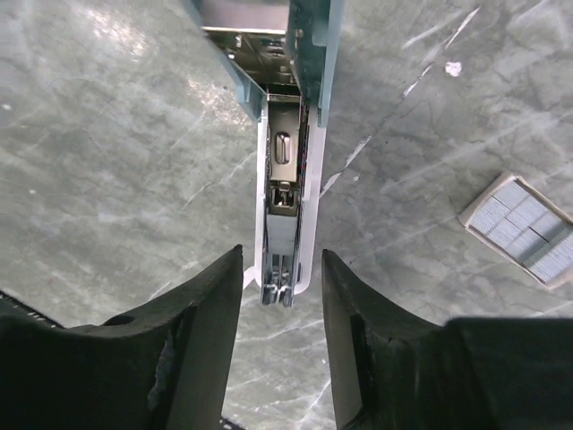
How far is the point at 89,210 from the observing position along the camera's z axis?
0.625 feet

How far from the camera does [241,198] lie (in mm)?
179

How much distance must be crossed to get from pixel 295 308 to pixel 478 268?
0.10 metres

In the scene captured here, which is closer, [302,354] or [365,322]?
[365,322]

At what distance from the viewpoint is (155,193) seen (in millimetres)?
182

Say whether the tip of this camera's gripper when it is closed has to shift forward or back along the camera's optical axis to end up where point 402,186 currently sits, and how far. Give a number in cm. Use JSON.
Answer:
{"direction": "forward", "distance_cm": 1.9}

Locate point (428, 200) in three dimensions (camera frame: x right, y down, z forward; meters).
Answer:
(0.065, -0.006, 0.169)

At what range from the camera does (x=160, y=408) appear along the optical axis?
0.07 metres

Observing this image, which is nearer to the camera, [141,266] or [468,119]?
[468,119]

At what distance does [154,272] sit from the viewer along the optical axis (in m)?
0.20

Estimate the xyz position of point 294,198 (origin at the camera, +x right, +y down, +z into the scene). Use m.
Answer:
(0.000, -0.006, 0.136)

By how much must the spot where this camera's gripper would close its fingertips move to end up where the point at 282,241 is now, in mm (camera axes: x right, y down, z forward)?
(1, -7, 0)

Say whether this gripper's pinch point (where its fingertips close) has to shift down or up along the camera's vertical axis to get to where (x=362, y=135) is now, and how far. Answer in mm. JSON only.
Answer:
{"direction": "up", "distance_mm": 54}

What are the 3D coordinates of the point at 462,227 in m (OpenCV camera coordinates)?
(0.084, 0.007, 0.173)

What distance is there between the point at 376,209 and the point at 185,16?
121 millimetres

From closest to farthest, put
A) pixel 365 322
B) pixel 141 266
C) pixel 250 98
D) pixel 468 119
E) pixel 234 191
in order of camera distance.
pixel 365 322
pixel 250 98
pixel 468 119
pixel 234 191
pixel 141 266

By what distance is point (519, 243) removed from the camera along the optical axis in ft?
0.55

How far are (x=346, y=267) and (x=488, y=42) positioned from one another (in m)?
0.11

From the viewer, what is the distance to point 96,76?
6.34 inches

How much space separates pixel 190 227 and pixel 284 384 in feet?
0.40

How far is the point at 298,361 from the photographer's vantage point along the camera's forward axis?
0.22 meters

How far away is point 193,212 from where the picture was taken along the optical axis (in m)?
0.18

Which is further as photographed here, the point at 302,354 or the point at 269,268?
the point at 302,354

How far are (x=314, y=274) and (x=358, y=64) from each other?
0.353 ft

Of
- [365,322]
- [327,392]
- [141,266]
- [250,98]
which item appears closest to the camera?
[365,322]

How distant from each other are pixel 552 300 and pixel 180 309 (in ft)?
0.64

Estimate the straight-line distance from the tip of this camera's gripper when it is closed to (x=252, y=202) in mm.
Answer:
41
